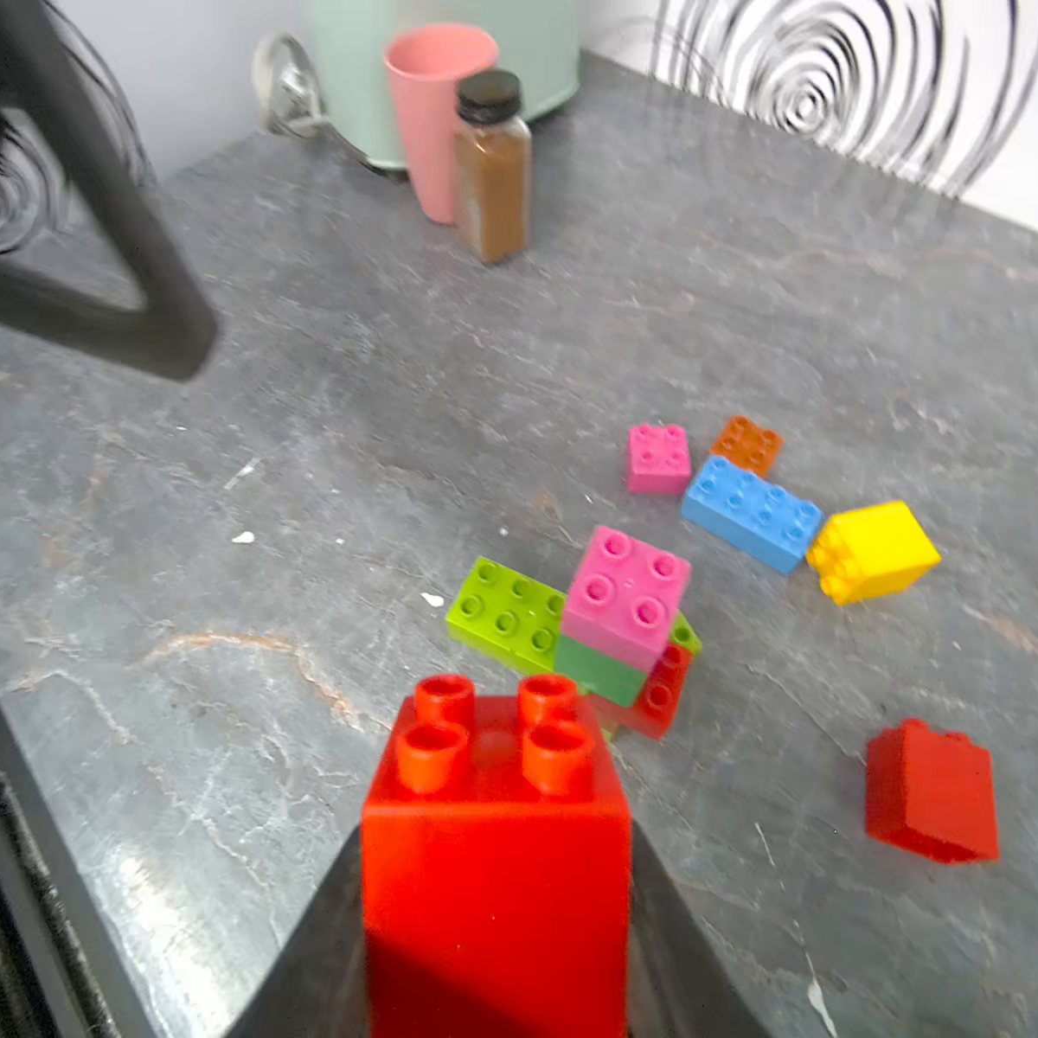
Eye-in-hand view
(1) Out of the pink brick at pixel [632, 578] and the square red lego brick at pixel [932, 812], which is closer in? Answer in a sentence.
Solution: Between the pink brick at pixel [632, 578] and the square red lego brick at pixel [932, 812], the one more in the foreground is the pink brick.
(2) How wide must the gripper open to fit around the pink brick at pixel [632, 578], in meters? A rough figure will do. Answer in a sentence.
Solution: The width across the pink brick at pixel [632, 578] works out to 0.03 meters.
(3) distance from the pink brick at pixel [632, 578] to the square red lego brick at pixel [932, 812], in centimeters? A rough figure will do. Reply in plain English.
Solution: Straight-line distance, the pink brick at pixel [632, 578] to the square red lego brick at pixel [932, 812]: 16 centimeters.
